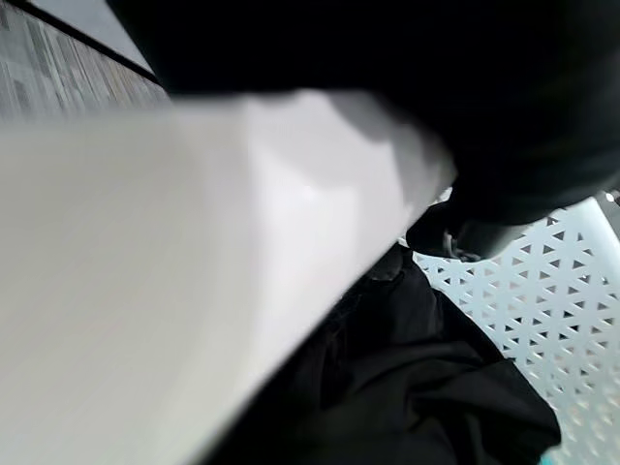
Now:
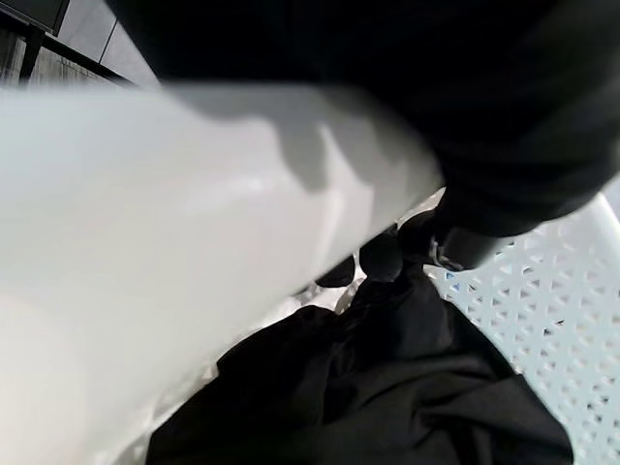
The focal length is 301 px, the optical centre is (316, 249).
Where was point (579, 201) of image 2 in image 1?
on the gripper
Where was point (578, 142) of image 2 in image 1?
on the gripper
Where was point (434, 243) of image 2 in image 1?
on the gripper
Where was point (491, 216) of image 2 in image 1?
on the gripper
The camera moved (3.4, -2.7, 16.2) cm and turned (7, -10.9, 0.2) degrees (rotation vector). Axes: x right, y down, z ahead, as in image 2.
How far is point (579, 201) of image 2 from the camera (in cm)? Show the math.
Match in image 1: it moves with the camera, so can't triangulate
Estimated depth ≈ 7.5 cm
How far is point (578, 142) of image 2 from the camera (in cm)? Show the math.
Match in image 1: it moves with the camera, so can't triangulate
Estimated depth ≈ 6.3 cm
